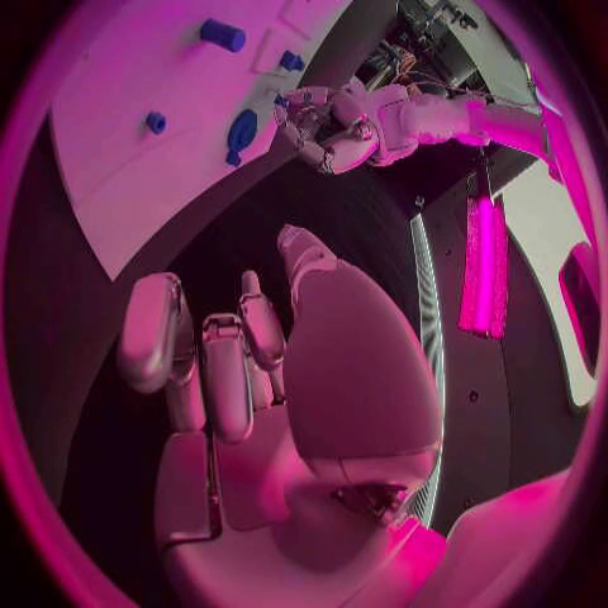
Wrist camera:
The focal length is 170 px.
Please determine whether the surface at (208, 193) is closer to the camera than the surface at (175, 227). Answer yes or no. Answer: No
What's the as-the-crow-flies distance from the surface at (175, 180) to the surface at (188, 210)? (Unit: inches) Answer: 3.0
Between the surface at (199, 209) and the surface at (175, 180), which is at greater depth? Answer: surface at (199, 209)
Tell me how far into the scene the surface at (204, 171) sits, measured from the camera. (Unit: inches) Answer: 8.1
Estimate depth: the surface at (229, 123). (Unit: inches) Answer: 7.0
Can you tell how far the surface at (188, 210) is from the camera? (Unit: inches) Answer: 9.1
